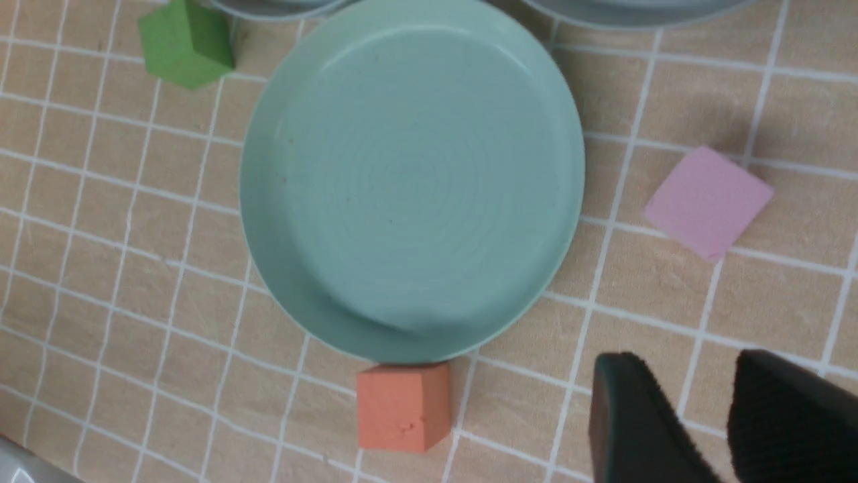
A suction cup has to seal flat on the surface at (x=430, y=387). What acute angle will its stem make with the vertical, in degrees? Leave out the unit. 86
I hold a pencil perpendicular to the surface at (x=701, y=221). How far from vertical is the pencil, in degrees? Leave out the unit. 0
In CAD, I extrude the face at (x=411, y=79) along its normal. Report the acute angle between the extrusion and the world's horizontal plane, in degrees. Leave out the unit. 89
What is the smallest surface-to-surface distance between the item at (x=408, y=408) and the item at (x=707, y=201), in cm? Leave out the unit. 11.6
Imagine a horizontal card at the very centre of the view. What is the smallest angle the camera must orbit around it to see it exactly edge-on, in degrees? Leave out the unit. 67
